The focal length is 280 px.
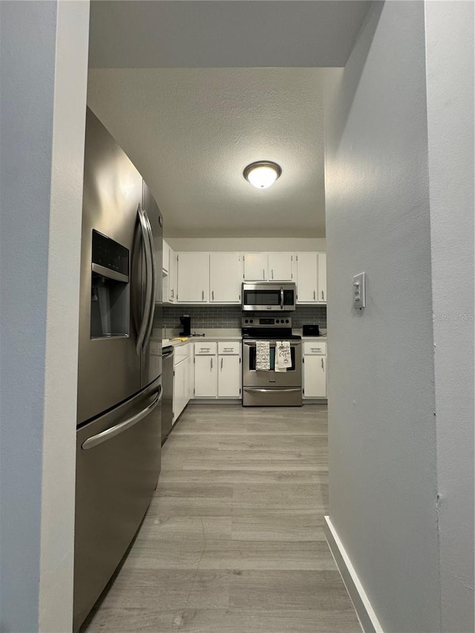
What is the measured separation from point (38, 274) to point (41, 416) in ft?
0.95

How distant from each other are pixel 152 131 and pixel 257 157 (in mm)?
886

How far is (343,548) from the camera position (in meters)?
1.18

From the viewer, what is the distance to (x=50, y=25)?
0.59 metres

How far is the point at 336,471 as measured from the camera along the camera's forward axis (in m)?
1.26

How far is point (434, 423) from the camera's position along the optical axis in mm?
619

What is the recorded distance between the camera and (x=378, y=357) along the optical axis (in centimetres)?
87

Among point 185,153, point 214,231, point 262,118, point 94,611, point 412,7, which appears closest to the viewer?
point 412,7

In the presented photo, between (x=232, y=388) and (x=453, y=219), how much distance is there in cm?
345

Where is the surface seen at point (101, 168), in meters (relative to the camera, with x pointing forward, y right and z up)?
(1.03, -0.50, 0.54)

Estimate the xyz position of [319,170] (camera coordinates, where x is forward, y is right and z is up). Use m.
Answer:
(2.64, 0.77, 1.37)

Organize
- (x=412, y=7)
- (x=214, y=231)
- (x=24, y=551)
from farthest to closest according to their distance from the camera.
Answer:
(x=214, y=231)
(x=412, y=7)
(x=24, y=551)

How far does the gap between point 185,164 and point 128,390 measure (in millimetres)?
2153

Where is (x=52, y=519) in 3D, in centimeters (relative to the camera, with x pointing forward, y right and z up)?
(60, -39, -43)

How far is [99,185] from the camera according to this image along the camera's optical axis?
101cm

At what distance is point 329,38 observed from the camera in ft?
3.39

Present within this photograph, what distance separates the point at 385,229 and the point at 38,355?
938 millimetres

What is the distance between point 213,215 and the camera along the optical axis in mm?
3768

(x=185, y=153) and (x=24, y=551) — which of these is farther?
(x=185, y=153)

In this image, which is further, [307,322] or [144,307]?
[307,322]

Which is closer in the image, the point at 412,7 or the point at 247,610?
the point at 412,7

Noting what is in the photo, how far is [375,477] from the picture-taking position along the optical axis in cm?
89

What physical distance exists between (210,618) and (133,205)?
165 centimetres
